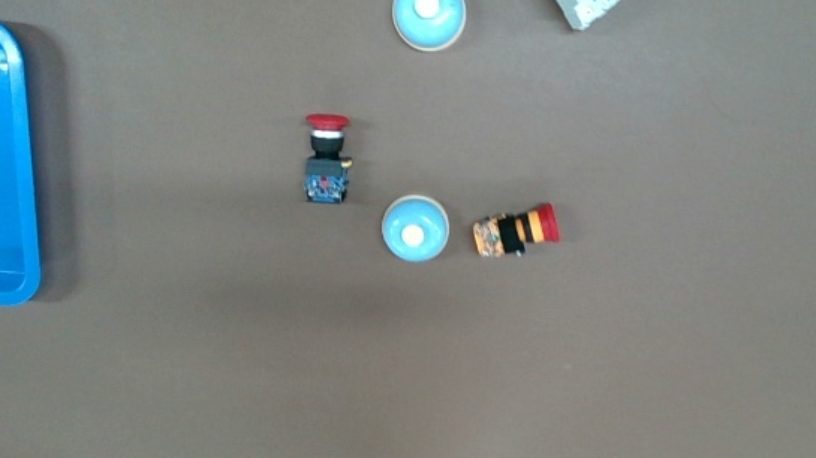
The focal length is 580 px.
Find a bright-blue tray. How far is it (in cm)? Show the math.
Location: (8, 214)
Edge pixels: (10, 35), (10, 304)
Apparent span = 304 - 35 = 269 px
Real span ≈ 24.9 cm
Distance from the camera = focal length × real span / apparent span = 580 × 24.9 / 269 = 53.7 cm
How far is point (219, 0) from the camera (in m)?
0.513
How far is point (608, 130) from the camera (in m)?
0.539
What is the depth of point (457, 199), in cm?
55.7
